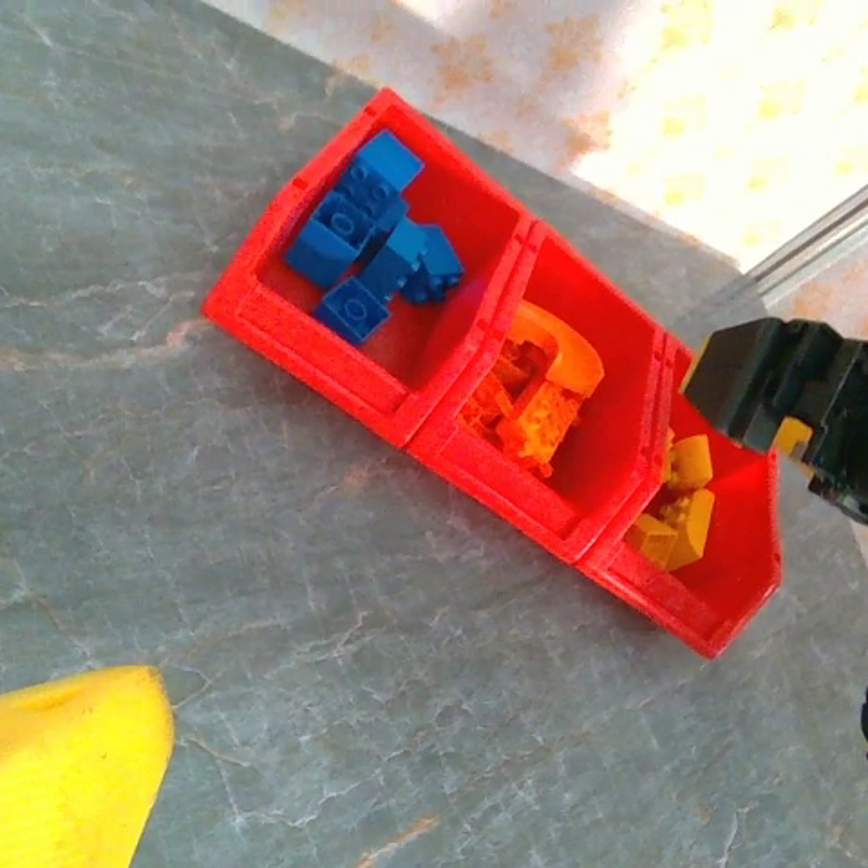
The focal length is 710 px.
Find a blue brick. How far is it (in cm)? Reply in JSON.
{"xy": [393, 263], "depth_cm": 40.8}
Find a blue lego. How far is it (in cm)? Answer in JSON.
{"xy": [349, 308], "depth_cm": 40.4}
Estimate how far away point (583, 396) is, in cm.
46.0
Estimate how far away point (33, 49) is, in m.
0.375
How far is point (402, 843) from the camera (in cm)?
30.7
